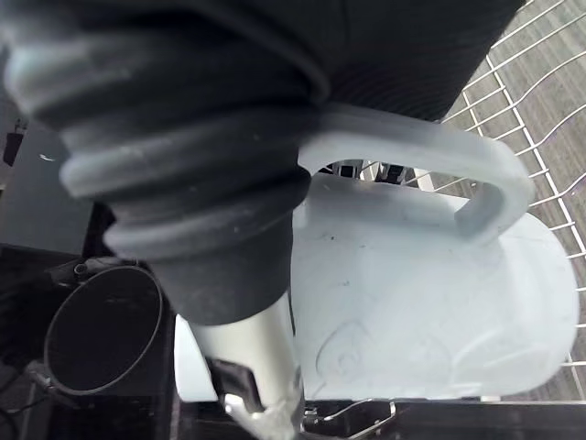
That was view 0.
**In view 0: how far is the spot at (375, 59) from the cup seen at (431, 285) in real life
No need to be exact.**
About 0.08m.

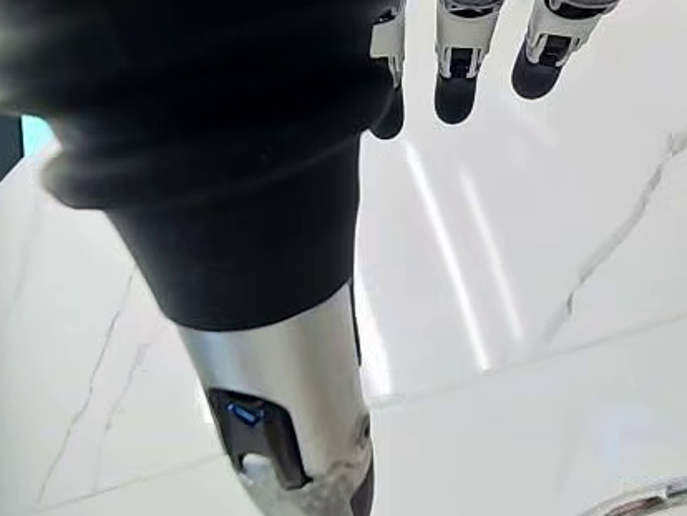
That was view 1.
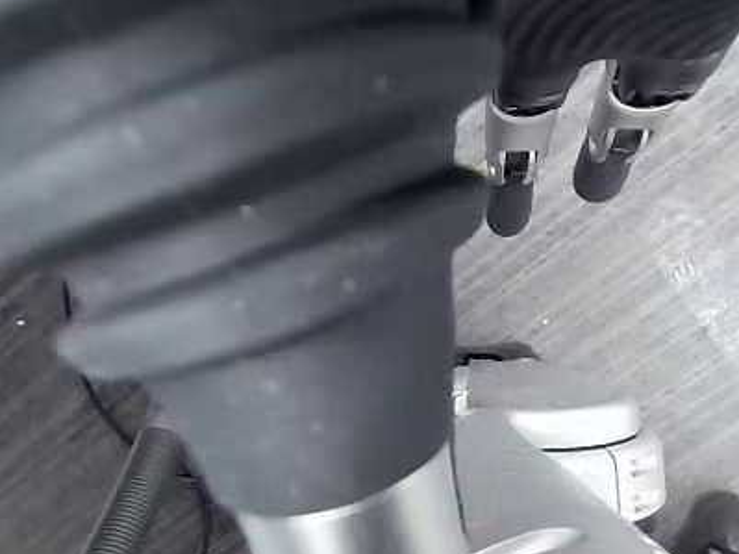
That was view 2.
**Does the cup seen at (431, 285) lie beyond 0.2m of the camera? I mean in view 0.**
No.

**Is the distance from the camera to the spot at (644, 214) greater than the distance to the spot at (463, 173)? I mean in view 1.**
No.

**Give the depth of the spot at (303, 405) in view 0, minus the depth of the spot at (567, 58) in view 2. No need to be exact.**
-0.03m.

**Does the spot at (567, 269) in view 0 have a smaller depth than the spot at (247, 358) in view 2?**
No.

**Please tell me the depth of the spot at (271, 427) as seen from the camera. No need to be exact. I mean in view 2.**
About 0.08m.

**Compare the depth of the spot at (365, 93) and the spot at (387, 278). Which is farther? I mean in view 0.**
The spot at (387, 278).

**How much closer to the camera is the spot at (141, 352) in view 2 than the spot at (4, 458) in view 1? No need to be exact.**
0.76m.

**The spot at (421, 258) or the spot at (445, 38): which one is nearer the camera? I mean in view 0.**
The spot at (445, 38).

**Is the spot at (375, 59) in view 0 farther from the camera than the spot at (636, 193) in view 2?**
No.

